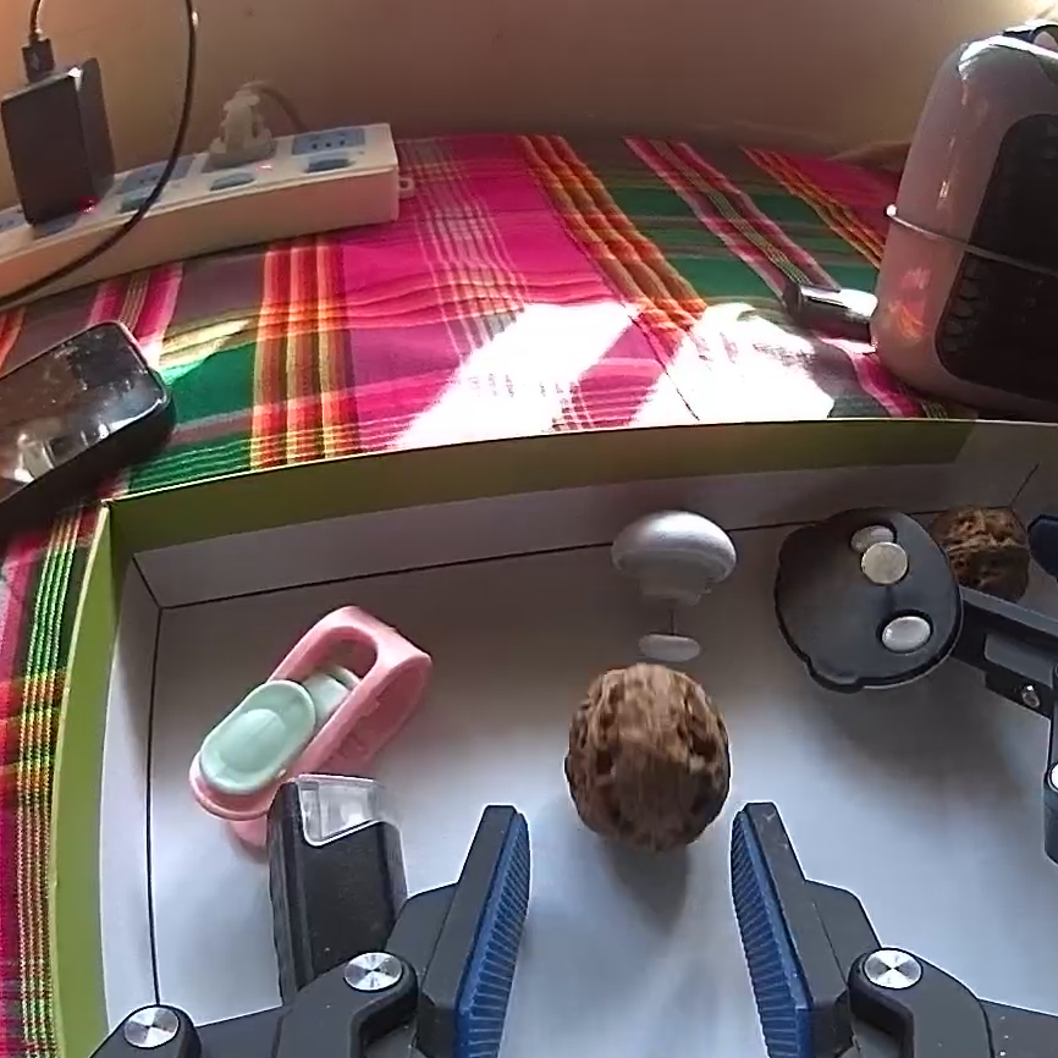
<question>If an outpainting tool extended the scene outward past the grey knob, away from the charger, which border would grow, left or right?
A: left
B: right</question>
<answer>B: right</answer>
<question>Scrolling through this picture from its upper end, which of the charger or the grey knob do you come across first?
A: the charger
B: the grey knob</question>
<answer>A: the charger</answer>
<question>Starting a slow upward pan at the bottom of the picture, which would a viewer see before the other: the grey knob or the charger?
A: the grey knob
B: the charger</question>
<answer>A: the grey knob</answer>
<question>Moving the charger which way, right or left, would make it more off-centre in the picture?
A: left
B: right</question>
<answer>A: left</answer>
